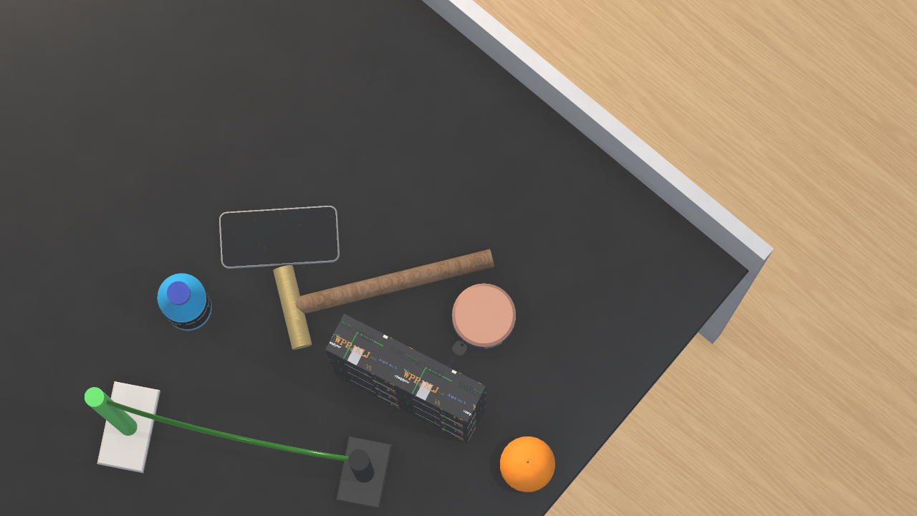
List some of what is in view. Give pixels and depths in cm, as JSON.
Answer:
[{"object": "box", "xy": [406, 378], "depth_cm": 413.4}, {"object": "key", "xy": [457, 351], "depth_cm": 444.1}]

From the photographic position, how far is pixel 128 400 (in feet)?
14.508

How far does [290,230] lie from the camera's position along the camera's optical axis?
4460 millimetres

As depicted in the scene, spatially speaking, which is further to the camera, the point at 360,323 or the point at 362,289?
the point at 362,289

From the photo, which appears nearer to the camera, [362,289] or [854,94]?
[362,289]

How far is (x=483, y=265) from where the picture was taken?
443.8cm

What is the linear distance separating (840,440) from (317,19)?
1234 millimetres

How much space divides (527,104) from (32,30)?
68.0 centimetres

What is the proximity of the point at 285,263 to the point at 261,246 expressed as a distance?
0.130 ft

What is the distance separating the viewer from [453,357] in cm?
444.0

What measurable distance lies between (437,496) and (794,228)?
1090mm

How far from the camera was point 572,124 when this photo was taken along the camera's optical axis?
448.6cm

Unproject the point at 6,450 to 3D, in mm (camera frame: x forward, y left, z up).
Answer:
(4428, 603, -257)

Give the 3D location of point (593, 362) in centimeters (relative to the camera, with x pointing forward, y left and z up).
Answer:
(444.1, -18.1, -13.9)

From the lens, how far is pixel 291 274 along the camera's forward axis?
443.8cm

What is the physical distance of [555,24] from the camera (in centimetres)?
532.5

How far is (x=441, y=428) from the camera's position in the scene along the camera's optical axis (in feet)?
14.463
